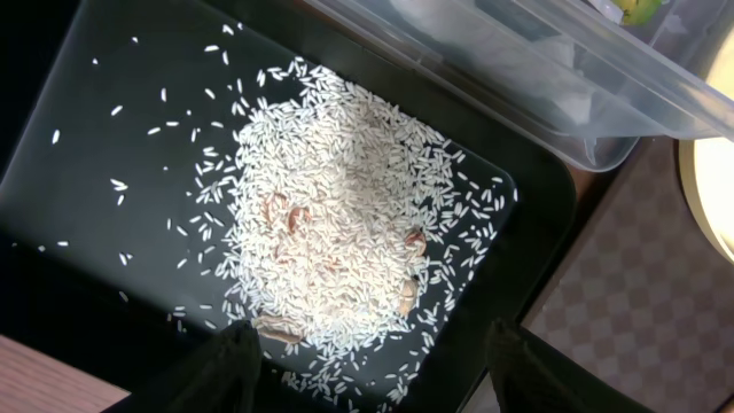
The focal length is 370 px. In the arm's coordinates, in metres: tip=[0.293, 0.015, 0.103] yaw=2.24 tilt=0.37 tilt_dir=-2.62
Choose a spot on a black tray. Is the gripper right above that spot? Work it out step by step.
Black tray: at (115, 264)
Where the gripper would land: (356, 251)
Offset right in the image ≈ -0.131 m
Offset up in the image ≈ -0.009 m
Image right, in the arm's axes = (cos(yaw), sin(yaw)) = (cos(2.24), sin(2.24)) = (-0.620, 0.784)
Image up, in the arm's axes = (-sin(yaw), cos(yaw)) = (-0.784, -0.620)
Move = offset right * image right + offset up * image up = -0.131 * (-0.620, 0.784) + (-0.009) * (-0.784, -0.620) = (0.088, -0.097) m
Target = tip + move = (0.293, 0.015) + (0.088, -0.097) = (0.381, -0.082) m
Distance to move = sqrt(0.088^2 + (-0.097)^2) = 0.131 m
Lined up (within 0.02 m)? 0.131 >= 0.02, so no
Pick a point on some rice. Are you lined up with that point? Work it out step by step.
Rice: at (334, 218)
Where the gripper would land: (356, 251)
Offset right in the image ≈ -0.013 m
Offset up in the image ≈ 0.018 m
Image right, in the arm's axes = (cos(yaw), sin(yaw)) = (cos(2.24), sin(2.24)) = (-0.620, 0.784)
Image up, in the arm's axes = (-sin(yaw), cos(yaw)) = (-0.784, -0.620)
Move = offset right * image right + offset up * image up = -0.013 * (-0.620, 0.784) + 0.018 * (-0.784, -0.620) = (-0.006, -0.021) m
Target = tip + move = (0.293, 0.015) + (-0.006, -0.021) = (0.287, -0.006) m
Distance to move = sqrt((-0.006)^2 + (-0.021)^2) = 0.022 m
Lined up (within 0.02 m)? 0.022 >= 0.02, so no
